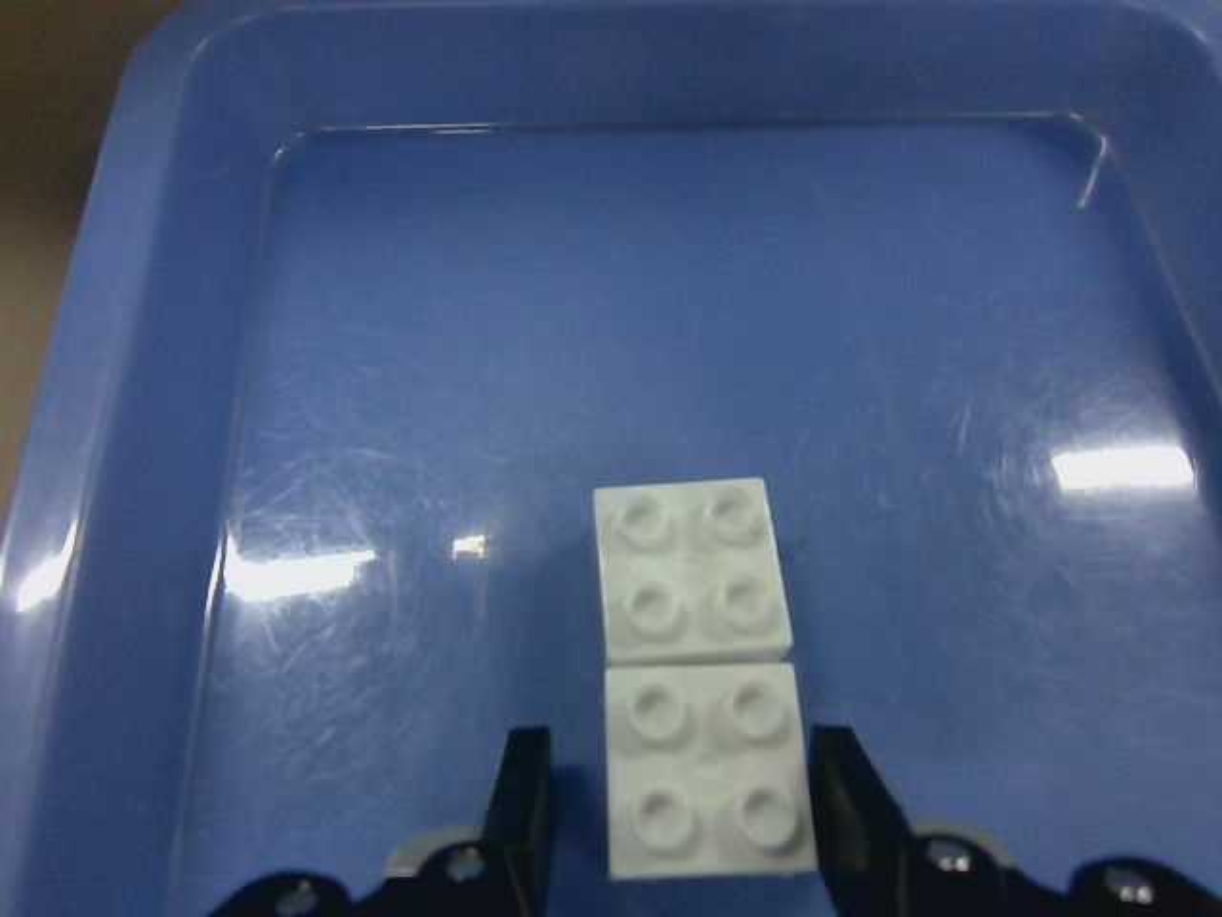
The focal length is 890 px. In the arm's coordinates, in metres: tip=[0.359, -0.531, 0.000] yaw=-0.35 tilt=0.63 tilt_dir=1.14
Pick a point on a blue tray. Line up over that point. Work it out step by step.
Blue tray: pixel (172, 478)
Where the gripper would land: (680, 778)
Error right in the image ~ -0.096 m
Error up in the image ~ 0.053 m
Image right, in the arm's axes = (cos(yaw), sin(yaw)) = (cos(-0.35), sin(-0.35)) = (0.939, -0.343)
Image up, in the arm's axes = (-sin(yaw), cos(yaw)) = (0.343, 0.939)
Move = error right * image right + error up * image up = -0.096 * (0.939, -0.343) + 0.053 * (0.343, 0.939) = (-0.072, 0.083) m
Goal = tip + move = (0.359, -0.531) + (-0.072, 0.083) = (0.287, -0.448) m
Distance to move = sqrt((-0.072)**2 + 0.083**2) = 0.110 m
Lined up already (within 0.02 m)? 0.110 >= 0.02, so no
